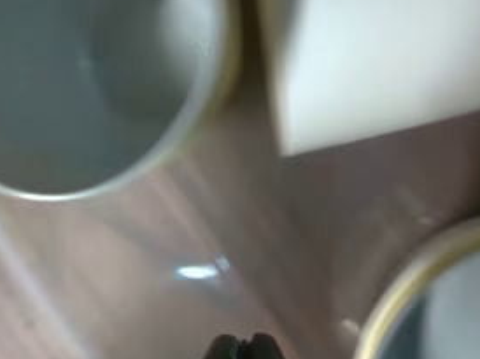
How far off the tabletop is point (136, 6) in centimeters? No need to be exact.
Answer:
3cm
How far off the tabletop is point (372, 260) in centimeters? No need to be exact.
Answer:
0cm
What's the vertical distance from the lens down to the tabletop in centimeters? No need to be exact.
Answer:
23cm
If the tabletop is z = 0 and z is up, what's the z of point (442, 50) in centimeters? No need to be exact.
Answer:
7cm
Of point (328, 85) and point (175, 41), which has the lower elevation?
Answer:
Point (175, 41)
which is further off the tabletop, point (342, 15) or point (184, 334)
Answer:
Point (342, 15)
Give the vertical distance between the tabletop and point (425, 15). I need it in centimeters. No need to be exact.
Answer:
7cm
